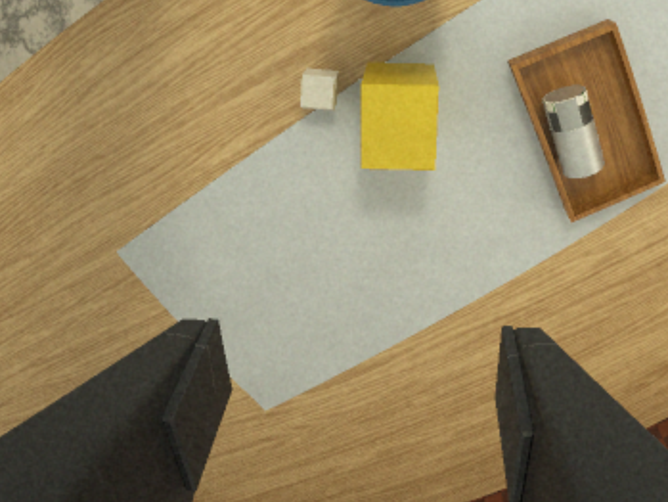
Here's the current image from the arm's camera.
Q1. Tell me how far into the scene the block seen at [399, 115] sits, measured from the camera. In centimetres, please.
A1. 38.7 cm.

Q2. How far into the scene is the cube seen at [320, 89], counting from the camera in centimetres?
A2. 42.9 cm.

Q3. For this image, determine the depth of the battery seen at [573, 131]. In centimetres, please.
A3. 41.2 cm.

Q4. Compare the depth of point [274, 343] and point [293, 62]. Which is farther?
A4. Point [274, 343].

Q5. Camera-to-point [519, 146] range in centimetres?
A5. 45.8 cm.

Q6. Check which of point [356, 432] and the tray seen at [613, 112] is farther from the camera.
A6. Point [356, 432].

